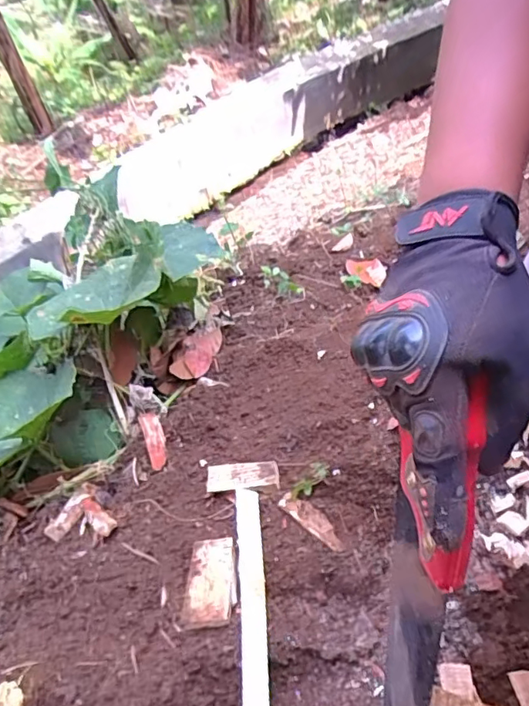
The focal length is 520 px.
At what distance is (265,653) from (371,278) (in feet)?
2.268

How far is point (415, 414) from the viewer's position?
0.267 meters

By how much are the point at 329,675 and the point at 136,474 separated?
0.329 meters

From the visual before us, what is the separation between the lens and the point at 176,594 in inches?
22.31

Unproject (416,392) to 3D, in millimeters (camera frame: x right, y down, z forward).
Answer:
(76, 20, 261)

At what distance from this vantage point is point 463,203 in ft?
0.942

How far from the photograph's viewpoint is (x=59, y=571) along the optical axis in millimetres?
639

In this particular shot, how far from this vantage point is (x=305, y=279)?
1030mm

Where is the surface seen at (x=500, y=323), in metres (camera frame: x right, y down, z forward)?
(0.118, -0.015, 0.260)

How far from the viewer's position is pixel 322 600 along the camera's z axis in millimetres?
553

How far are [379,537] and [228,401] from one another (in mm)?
293

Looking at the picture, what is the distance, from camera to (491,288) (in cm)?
26.4

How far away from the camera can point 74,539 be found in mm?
678

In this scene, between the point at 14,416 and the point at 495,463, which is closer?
the point at 495,463

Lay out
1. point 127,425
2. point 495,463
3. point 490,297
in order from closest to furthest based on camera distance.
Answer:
point 490,297
point 495,463
point 127,425

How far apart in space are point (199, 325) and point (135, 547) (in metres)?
0.414

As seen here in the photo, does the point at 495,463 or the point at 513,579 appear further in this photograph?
the point at 513,579

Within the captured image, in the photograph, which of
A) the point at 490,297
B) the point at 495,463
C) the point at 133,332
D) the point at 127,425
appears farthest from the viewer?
the point at 133,332

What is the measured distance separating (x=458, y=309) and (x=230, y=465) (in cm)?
45.5

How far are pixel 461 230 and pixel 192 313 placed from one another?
0.686 m

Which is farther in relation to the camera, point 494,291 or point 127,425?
point 127,425

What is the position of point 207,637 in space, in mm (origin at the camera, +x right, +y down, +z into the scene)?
(-59, 290, 534)

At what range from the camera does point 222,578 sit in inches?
22.16
